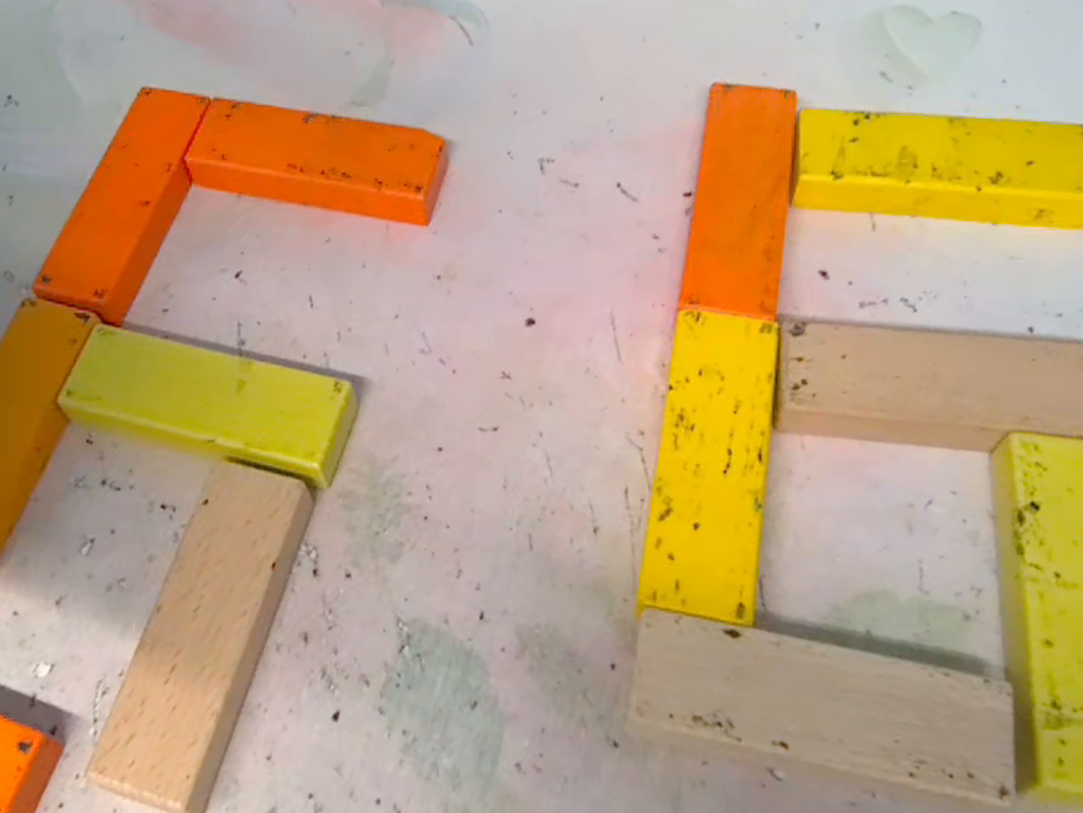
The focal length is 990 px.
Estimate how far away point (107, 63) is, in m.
0.406
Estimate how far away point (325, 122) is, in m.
0.356
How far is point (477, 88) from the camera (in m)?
0.375
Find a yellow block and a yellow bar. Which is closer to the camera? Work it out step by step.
Yellow block: at (1069, 525), depth ≈ 25.9 cm
Yellow bar: at (728, 347), depth ≈ 29.4 cm
Depths: 25.9 < 29.4
Closer: yellow block
